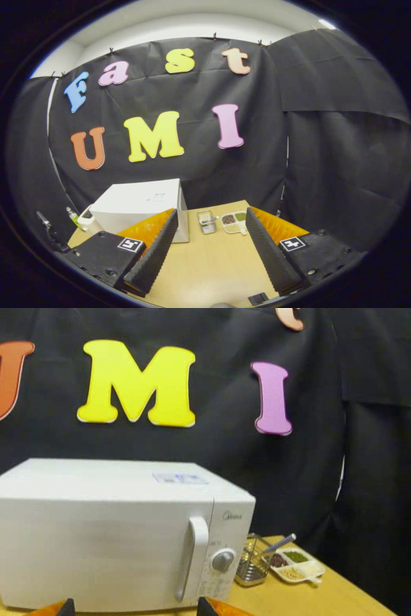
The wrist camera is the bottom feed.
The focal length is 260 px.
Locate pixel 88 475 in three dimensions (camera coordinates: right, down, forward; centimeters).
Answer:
(-18.9, 2.2, 38.2)

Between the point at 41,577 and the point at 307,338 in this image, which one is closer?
the point at 41,577

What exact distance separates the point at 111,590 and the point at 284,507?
76.2 cm

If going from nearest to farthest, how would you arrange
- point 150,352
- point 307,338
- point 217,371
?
point 150,352 < point 217,371 < point 307,338

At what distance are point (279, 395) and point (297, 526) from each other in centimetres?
58.1

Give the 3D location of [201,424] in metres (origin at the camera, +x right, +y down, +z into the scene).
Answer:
(-0.008, -0.130, 0.771)

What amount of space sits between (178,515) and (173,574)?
0.372ft

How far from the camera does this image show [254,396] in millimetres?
820

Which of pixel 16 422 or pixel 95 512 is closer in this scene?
pixel 95 512

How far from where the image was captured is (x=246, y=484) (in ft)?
2.768

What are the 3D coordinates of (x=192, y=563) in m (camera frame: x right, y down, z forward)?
(-0.013, 0.160, 0.329)

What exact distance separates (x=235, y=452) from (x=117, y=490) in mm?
547

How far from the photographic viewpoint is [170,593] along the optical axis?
1.163 feet

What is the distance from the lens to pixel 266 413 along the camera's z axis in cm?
84.1

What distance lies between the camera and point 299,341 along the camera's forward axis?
88.5 cm

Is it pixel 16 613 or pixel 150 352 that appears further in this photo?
pixel 150 352

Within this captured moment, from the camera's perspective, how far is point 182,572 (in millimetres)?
352

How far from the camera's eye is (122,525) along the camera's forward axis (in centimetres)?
30.4

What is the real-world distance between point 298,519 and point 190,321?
36.17 inches

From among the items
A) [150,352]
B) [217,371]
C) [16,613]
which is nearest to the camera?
[16,613]

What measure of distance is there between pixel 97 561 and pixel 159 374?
1.982 ft

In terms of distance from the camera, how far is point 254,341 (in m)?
0.817

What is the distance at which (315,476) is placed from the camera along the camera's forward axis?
3.236 feet
